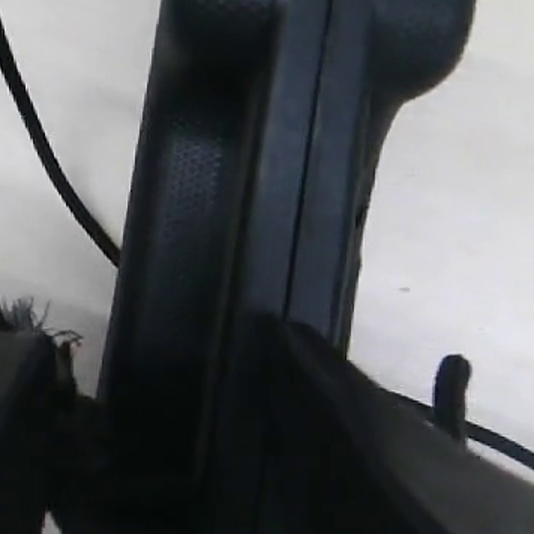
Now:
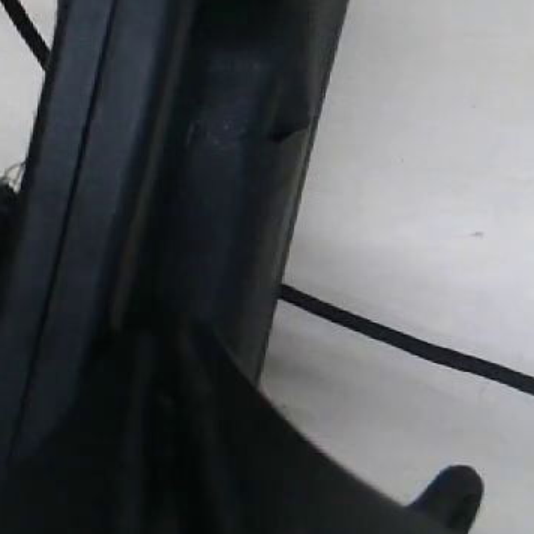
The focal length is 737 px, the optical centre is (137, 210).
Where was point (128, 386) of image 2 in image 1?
on the gripper
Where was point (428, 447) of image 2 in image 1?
hidden
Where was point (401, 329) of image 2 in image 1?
hidden
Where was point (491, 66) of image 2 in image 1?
[427, 145]
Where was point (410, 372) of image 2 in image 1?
hidden
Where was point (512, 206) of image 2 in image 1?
[435, 268]
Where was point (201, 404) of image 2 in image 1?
on the gripper
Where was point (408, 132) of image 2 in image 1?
hidden
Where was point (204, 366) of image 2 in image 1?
on the gripper
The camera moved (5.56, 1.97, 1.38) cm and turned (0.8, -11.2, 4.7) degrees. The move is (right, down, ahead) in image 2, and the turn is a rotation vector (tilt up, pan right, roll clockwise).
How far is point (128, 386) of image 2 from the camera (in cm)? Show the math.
Match in image 1: it moves with the camera, so can't triangulate
Estimated depth ~ 9.4 cm
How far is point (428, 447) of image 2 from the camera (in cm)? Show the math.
Match in image 1: hidden, so can't triangulate
Estimated depth ~ 30.3 cm
